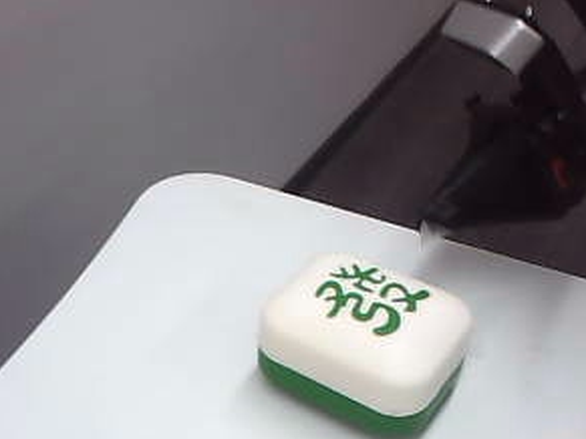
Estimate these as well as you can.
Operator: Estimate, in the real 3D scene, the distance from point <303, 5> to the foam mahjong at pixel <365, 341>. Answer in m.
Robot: 1.238 m
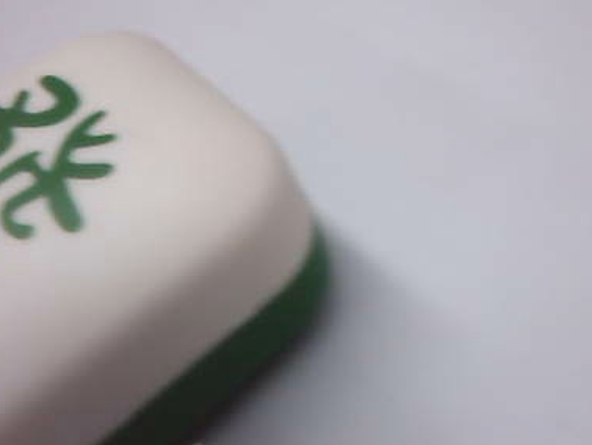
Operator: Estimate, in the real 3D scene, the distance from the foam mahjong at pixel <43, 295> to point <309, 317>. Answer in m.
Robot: 0.069 m
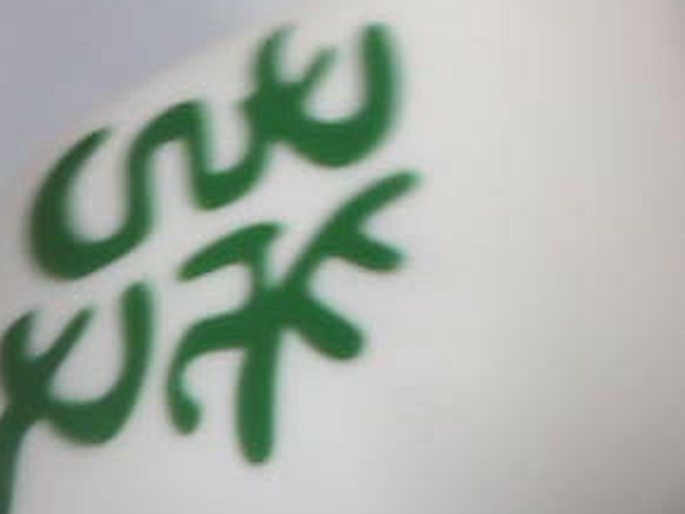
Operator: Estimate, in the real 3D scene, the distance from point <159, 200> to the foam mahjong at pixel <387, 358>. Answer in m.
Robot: 0.041 m
